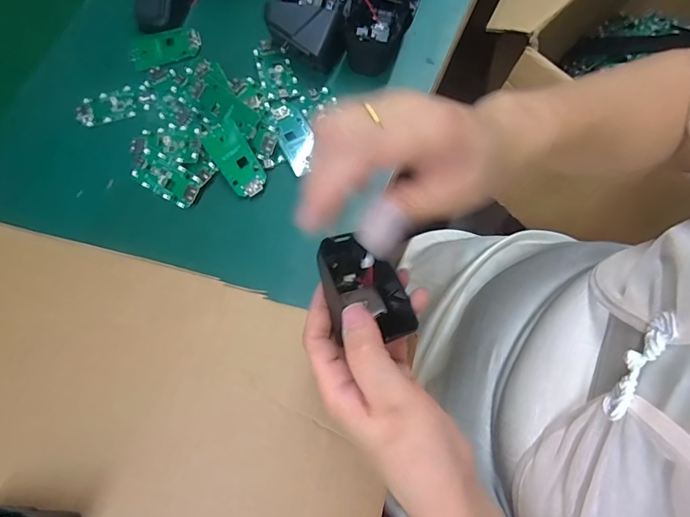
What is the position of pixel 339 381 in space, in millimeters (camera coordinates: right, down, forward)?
(-3, 66, 223)

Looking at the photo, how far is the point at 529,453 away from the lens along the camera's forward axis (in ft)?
0.934

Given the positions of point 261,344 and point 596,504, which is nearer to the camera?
point 596,504

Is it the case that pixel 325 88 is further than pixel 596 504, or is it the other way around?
pixel 325 88

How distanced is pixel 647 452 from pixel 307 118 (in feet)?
1.061

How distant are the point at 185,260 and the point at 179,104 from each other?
0.478 feet

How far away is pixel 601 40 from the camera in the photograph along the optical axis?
2.151 feet

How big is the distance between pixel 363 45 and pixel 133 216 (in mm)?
239

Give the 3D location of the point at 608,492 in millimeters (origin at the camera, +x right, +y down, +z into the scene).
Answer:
(135, 120, 213)

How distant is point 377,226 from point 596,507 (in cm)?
18.6

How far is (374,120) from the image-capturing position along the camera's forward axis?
0.188 m

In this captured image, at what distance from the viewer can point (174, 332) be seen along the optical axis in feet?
1.044

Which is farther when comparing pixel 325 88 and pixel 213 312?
pixel 325 88

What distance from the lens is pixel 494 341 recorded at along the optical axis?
362 millimetres

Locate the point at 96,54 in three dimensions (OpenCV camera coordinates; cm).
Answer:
(-23.5, -19.3, 39.3)

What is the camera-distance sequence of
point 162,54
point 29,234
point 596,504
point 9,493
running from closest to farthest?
point 596,504
point 9,493
point 29,234
point 162,54

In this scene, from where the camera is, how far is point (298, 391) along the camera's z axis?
0.985 ft

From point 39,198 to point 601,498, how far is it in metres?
0.452

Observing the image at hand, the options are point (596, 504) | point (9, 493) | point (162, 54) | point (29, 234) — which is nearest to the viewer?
point (596, 504)

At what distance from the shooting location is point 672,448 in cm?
18.9

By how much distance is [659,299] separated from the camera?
23.1 centimetres

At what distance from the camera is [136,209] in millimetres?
344

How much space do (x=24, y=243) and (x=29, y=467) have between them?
0.170 m
